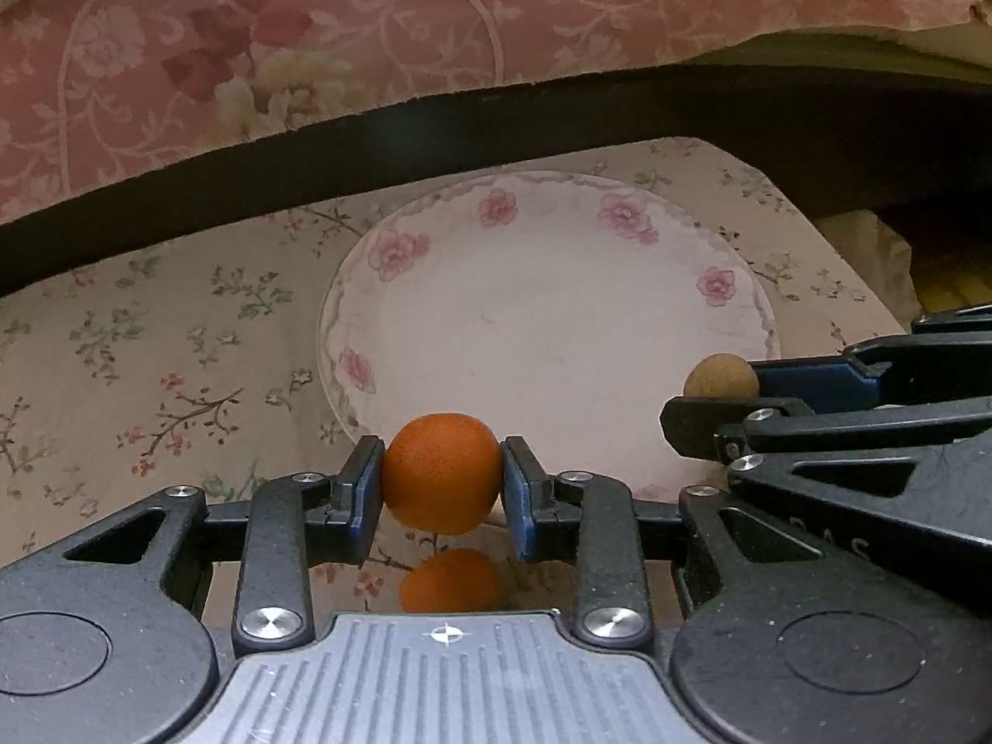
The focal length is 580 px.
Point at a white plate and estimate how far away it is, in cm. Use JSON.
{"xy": [548, 306], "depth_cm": 25.8}
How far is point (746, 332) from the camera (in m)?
0.21
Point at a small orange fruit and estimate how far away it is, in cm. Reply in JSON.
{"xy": [440, 467], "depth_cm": 13.5}
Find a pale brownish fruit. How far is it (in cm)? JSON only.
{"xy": [725, 376], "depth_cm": 16.4}
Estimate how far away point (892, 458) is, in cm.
7.5
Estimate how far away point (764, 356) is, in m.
0.20
